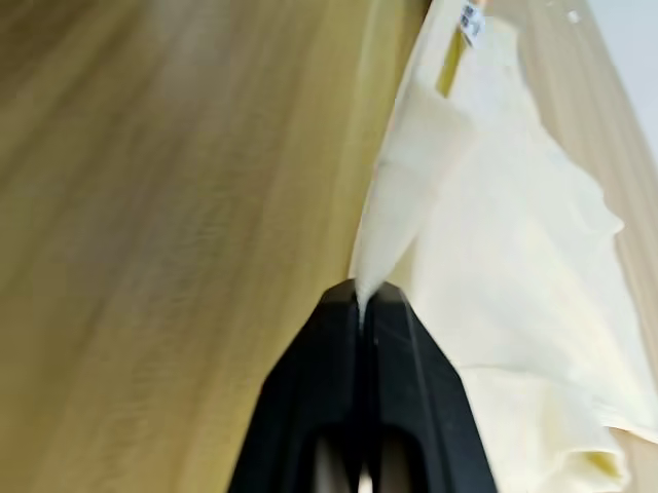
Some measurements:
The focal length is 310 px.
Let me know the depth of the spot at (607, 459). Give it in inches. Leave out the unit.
7.9
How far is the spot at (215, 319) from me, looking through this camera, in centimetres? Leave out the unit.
12.8
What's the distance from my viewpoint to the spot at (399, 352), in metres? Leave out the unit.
0.063
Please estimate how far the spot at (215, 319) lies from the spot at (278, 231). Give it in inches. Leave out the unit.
2.1
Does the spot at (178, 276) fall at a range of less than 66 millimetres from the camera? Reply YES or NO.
NO
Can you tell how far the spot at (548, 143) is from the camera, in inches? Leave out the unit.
12.6
